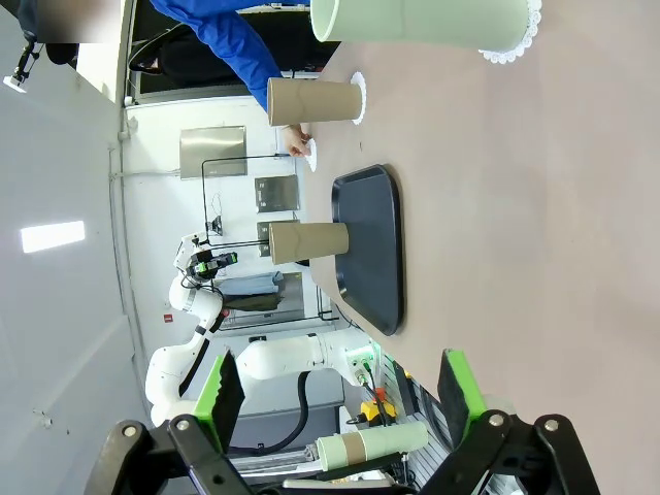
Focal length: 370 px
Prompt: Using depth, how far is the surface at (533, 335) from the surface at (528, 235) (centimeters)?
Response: Approximately 8.5 cm.

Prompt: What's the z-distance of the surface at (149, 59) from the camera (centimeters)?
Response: Approximately 204.8 cm.

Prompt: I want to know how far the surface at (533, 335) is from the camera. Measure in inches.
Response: Approximately 11.1 in.

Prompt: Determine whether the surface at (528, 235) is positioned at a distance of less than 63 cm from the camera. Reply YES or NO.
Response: YES.

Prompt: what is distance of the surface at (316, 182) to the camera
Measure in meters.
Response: Approximately 1.033 m.

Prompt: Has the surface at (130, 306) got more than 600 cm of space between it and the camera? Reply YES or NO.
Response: NO.

